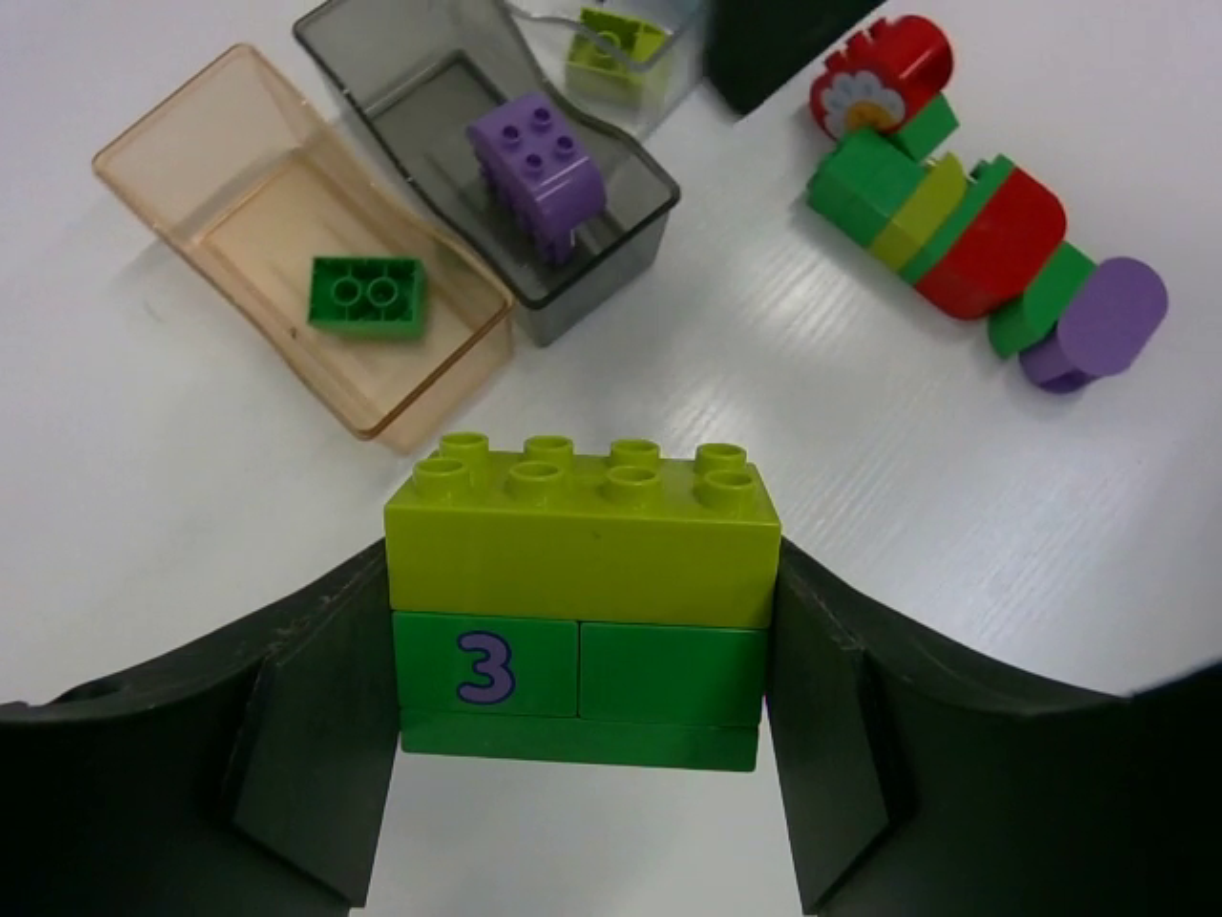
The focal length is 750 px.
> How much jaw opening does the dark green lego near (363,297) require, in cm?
3.5
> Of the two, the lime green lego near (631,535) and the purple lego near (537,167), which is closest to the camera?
lime green lego
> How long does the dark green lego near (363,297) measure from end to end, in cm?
5.1
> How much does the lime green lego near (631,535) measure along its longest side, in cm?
6.2
